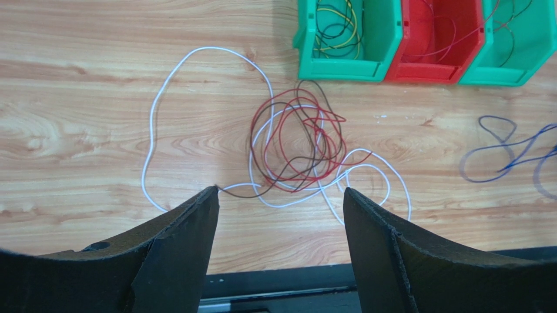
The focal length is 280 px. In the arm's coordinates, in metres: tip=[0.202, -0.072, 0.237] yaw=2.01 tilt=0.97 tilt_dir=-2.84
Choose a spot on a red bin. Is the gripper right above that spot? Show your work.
Red bin: at (425, 70)
Spot straight below the gripper: (248, 187)
Error right in the picture ≈ 0.239 m
Error up in the picture ≈ 0.164 m
Picture right, in the arm's axes = (cos(yaw), sin(yaw)) = (cos(2.01), sin(2.01)) = (-0.425, 0.905)
Picture up, in the arm's axes = (-sin(yaw), cos(yaw)) = (-0.905, -0.425)
Move = error right · picture right + error up · picture up = 0.239 · (-0.425, 0.905) + 0.164 · (-0.905, -0.425) = (-0.250, 0.147) m
Target = tip + move = (0.202, -0.072) + (-0.250, 0.147) = (-0.048, 0.075) m
Distance to move = √((-0.250)² + 0.147²) = 0.290 m
Lined up (within 0.02 m)? 0.290 ≥ 0.02, so no
